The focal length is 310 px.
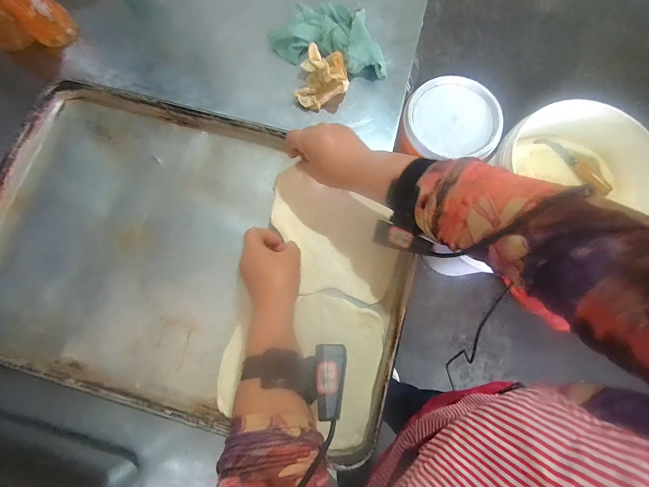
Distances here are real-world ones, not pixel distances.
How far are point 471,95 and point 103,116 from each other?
1013 millimetres

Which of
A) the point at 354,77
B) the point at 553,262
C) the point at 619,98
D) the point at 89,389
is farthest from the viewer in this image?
the point at 619,98

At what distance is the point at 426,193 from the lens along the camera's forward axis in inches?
12.23

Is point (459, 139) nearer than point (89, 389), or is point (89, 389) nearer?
point (89, 389)

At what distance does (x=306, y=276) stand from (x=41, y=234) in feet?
1.27

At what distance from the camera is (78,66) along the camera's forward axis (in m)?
0.55

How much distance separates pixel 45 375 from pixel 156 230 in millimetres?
218

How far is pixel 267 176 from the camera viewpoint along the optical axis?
0.47 meters

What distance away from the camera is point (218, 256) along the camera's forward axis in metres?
0.44

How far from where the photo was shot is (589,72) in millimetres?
1417

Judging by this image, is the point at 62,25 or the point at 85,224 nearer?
the point at 85,224

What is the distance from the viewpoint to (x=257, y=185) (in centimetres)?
46.7

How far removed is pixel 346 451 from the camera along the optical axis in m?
0.39

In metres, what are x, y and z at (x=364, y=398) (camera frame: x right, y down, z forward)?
(0.052, 0.199, 0.401)

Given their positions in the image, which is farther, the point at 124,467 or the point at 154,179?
the point at 154,179

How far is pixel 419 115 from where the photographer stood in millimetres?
1055

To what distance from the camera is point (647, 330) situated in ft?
0.61

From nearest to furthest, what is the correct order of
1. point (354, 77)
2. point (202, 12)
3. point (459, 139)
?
point (354, 77) < point (202, 12) < point (459, 139)

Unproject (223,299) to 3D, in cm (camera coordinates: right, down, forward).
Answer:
(-14.0, 7.7, 43.2)

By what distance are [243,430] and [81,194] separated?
425mm

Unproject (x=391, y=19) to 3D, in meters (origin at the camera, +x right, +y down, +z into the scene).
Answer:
(0.122, -0.408, 0.569)

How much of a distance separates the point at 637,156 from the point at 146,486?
1047 millimetres

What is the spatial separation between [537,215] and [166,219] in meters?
0.45
